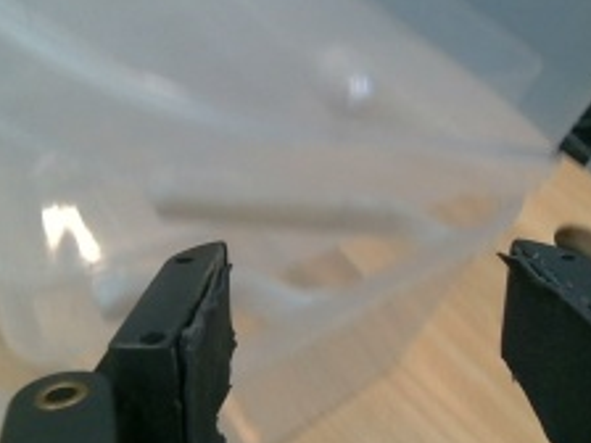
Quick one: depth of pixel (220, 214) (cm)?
approximately 29.5 cm
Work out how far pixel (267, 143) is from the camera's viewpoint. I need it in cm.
approximately 34.2 cm
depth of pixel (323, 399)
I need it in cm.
approximately 23.5 cm
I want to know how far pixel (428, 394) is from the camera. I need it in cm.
approximately 24.8 cm
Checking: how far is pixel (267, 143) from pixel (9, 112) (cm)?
approximately 13.9 cm
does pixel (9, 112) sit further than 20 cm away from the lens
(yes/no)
yes
